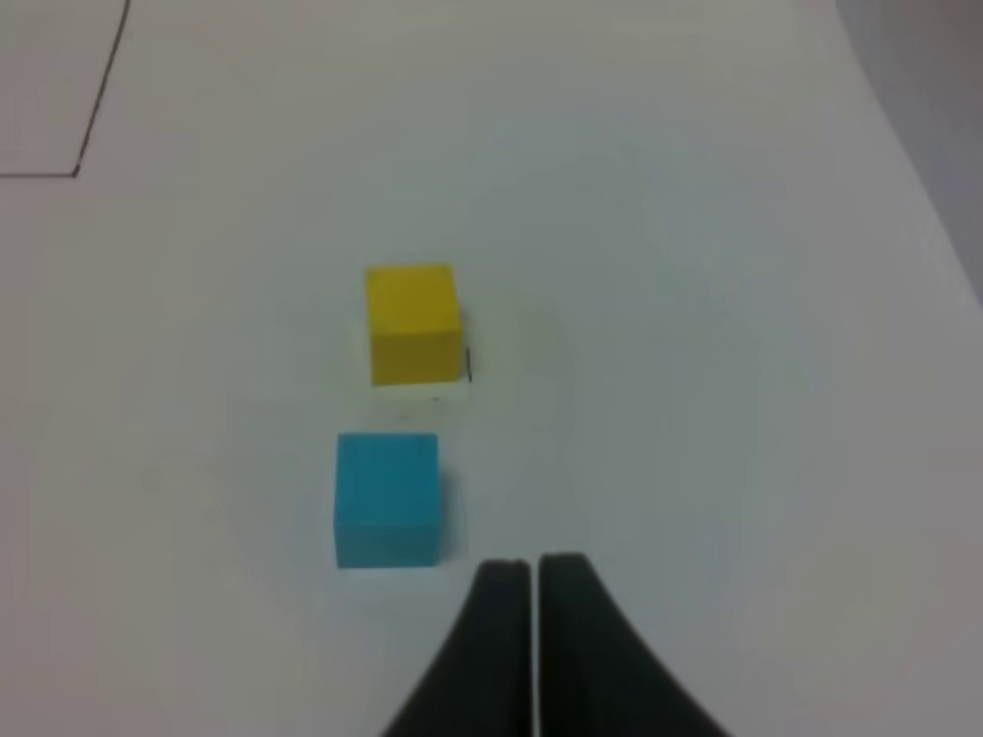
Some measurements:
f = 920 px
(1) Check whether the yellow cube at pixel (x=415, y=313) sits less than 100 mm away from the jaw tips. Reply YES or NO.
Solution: NO
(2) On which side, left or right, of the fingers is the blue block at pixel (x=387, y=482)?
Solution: left
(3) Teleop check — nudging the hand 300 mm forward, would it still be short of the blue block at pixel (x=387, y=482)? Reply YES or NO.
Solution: NO
